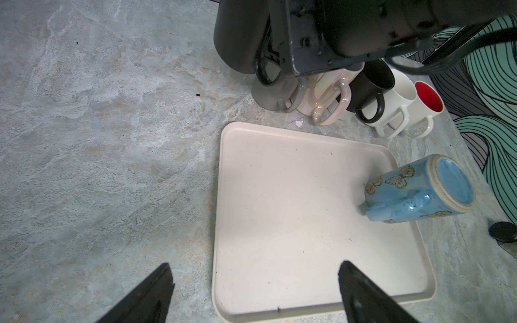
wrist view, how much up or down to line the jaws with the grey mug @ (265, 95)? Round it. up by 4cm
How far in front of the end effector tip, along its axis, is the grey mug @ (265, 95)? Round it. about 29cm
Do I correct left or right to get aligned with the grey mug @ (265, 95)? right
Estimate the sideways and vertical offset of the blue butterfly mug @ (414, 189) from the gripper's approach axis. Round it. right by 24cm, down by 7cm
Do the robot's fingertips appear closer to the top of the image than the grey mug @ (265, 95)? no
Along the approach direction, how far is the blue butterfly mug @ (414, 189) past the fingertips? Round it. about 16cm
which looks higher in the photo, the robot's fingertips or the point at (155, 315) the robot's fingertips
